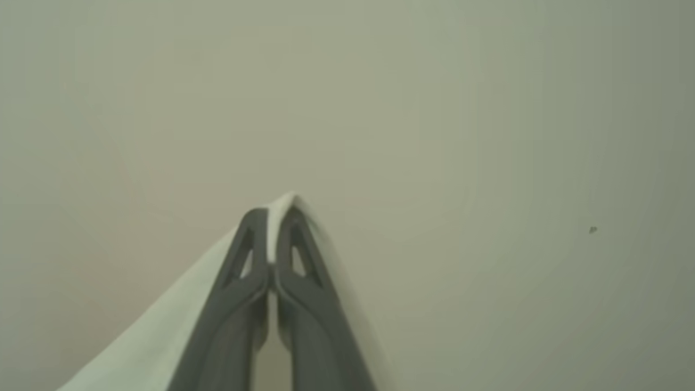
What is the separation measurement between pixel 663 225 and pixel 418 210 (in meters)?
0.194

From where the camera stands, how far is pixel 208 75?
377 millimetres

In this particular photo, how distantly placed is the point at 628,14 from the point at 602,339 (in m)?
0.262

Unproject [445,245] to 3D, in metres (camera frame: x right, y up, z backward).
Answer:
(0.083, -0.043, -0.389)

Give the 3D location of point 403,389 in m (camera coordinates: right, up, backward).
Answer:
(0.050, -0.177, -0.403)

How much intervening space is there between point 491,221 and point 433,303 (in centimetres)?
8.6

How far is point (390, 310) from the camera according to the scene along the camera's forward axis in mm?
395

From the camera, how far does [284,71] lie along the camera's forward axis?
37.5cm

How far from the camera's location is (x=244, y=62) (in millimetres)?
375

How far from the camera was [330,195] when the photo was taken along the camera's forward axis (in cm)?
38.7

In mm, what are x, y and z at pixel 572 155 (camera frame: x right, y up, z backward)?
(179, 32, -377)

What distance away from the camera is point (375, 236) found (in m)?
0.390

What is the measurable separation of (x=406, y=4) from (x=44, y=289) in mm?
434

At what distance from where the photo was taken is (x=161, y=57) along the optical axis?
14.80 inches

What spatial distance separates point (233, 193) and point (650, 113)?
34.4 centimetres

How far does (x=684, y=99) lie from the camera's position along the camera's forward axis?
0.368 m

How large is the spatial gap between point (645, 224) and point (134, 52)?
1.498ft

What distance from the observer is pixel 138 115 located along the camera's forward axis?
38.4cm
